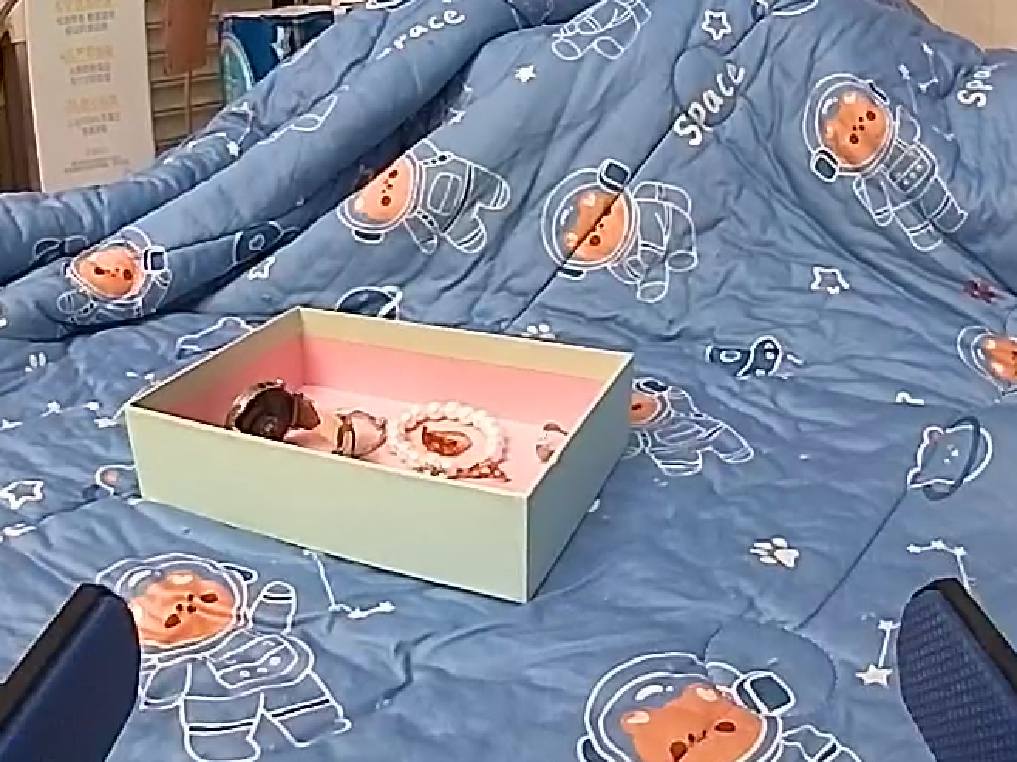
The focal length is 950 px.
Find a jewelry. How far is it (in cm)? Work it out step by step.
Location: (442, 436)
Endpoints: (388, 439), (504, 439)
Apparent size = 504 - 388 = 116 px
Real size: about 5.9 cm
Depth = focal length * real size / apparent size = 950 * 5.9 / 116 = 48.3 cm
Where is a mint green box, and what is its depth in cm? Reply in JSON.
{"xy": [459, 534], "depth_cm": 35.3}
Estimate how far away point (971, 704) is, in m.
0.089
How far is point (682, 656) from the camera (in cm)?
32.8
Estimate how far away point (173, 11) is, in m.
1.086
